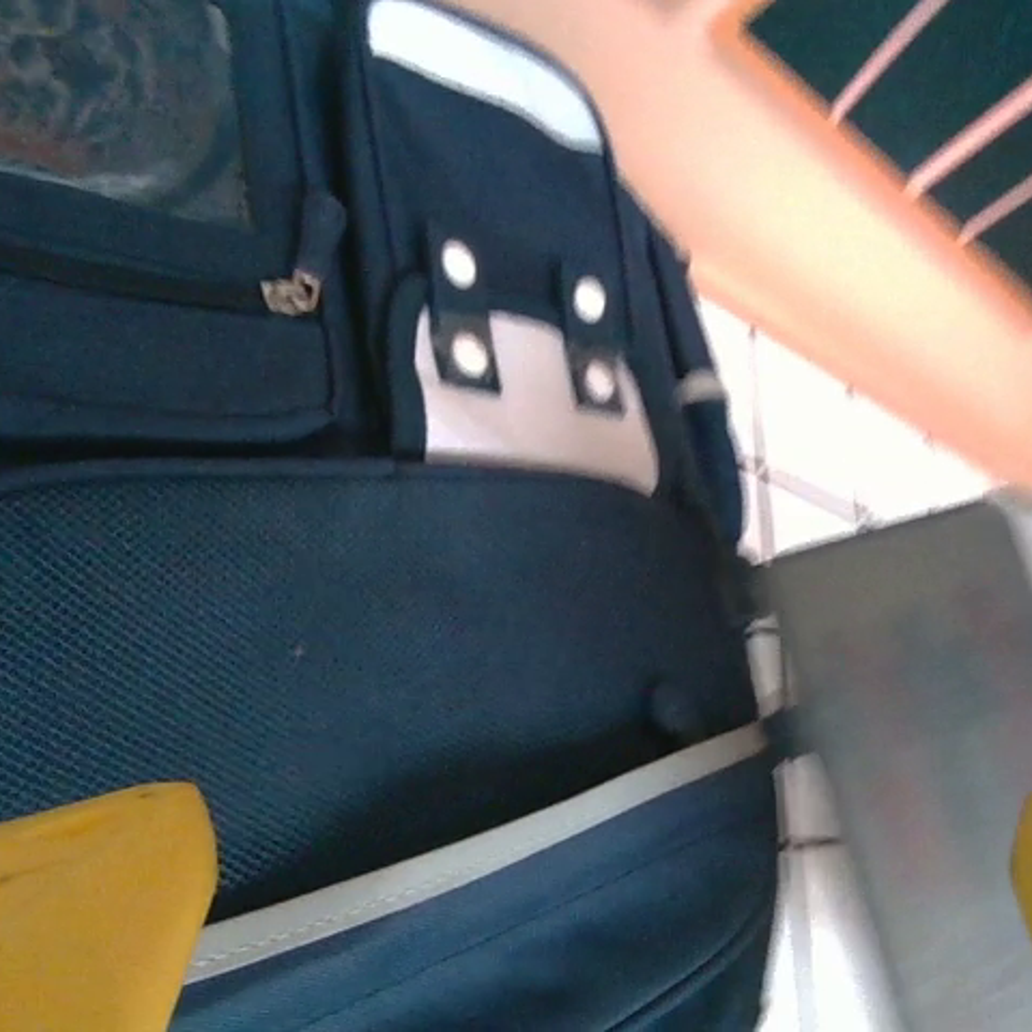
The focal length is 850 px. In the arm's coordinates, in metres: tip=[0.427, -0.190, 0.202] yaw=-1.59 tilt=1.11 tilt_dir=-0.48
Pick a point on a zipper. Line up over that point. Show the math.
Zipper: at (295, 295)
Where the gripper would land: (214, 887)
Gap right in the image ≈ -0.009 m (measured parallel to the ground, though from here the point appears right of the landing spot)
Gap up in the image ≈ 0.154 m
Image right, in the arm's axes = (cos(yaw), sin(yaw)) = (cos(-1.59), sin(-1.59)) = (-0.019, -1.000)
Image up, in the arm's axes = (-sin(yaw), cos(yaw)) = (1.000, -0.019)
Move = gap right * image right + gap up * image up = -0.009 * (-0.019, -1.000) + 0.154 * (1.000, -0.019) = (0.154, 0.006) m
New position = tip + move = (0.427, -0.190) + (0.154, 0.006) = (0.581, -0.184) m
Distance to move = sqrt(0.154^2 + 0.006^2) = 0.154 m
Already lined up (within 0.02 m)? 0.154 >= 0.02, so no
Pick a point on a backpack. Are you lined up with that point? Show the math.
Backpack: at (330, 499)
Where the gripper would land: (214, 887)
Gap right in the image ≈ 0.010 m
Gap up in the image ≈ 0.094 m
Image right, in the arm's axes = (cos(yaw), sin(yaw)) = (cos(-1.59), sin(-1.59)) = (-0.019, -1.000)
Image up, in the arm's axes = (-sin(yaw), cos(yaw)) = (1.000, -0.019)
Move = gap right * image right + gap up * image up = 0.010 * (-0.019, -1.000) + 0.094 * (1.000, -0.019) = (0.094, -0.012) m
New position = tip + move = (0.427, -0.190) + (0.094, -0.012) = (0.521, -0.202) m
Distance to move = sqrt(0.094^2 + (-0.012)^2) = 0.095 m
Lined up (within 0.02 m)? 0.095 >= 0.02, so no
